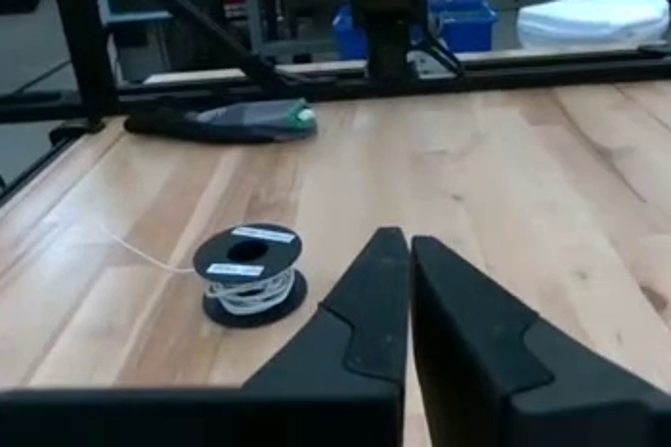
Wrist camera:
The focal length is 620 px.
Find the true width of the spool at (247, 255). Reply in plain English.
About 5.1 centimetres.

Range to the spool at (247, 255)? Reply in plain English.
It's roughly 39.5 centimetres from the lens.

